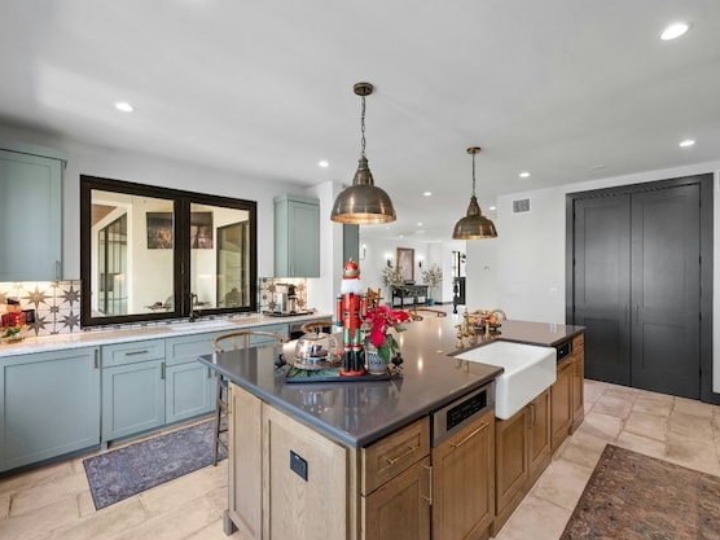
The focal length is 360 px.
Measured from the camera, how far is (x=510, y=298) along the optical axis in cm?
544

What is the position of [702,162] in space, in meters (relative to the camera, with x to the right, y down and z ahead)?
(3.69, -1.16, 3.79)

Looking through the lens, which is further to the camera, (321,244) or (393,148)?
(321,244)

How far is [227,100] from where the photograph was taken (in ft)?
8.05

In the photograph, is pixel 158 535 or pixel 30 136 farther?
pixel 30 136

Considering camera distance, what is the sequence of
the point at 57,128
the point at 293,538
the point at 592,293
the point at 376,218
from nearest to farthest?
1. the point at 293,538
2. the point at 376,218
3. the point at 57,128
4. the point at 592,293

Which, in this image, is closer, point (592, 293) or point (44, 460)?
point (44, 460)

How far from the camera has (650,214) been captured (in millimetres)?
4186

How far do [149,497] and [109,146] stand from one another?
2.96 m

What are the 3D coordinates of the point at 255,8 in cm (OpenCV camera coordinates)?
(-46, -116, 160)

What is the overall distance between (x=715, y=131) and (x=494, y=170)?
185 cm

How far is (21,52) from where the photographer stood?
6.31ft

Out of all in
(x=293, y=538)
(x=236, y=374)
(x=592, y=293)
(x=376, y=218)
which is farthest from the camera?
(x=592, y=293)

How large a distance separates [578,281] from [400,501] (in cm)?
446

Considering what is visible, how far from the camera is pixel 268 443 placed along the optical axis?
1.59 meters

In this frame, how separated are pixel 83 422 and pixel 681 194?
20.4 feet

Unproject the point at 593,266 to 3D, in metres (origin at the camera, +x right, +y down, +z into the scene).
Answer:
(3.04, -0.05, 4.61)

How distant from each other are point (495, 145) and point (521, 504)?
9.30 ft

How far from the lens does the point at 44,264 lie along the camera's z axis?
285 cm

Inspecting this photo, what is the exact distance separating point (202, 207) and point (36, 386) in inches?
85.5

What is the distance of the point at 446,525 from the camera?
151 centimetres

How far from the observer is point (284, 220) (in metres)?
4.43

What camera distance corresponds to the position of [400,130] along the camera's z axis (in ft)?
9.65
